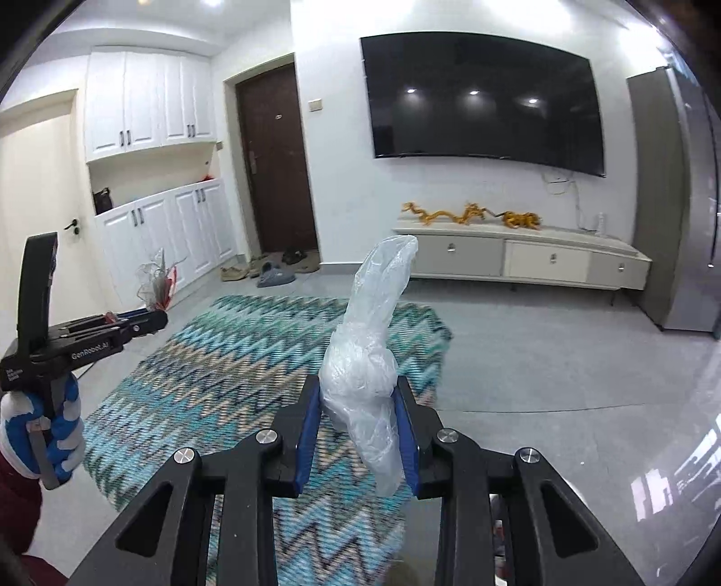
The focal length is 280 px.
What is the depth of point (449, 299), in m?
1.575
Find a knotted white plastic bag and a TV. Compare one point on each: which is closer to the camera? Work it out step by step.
Knotted white plastic bag: at (365, 370), depth ~ 11.1 cm
TV: at (482, 95), depth ~ 112.2 cm
Compare the depths: 11.1 < 112.2
Closer: knotted white plastic bag
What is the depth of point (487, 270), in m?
1.466
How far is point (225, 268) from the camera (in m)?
2.296
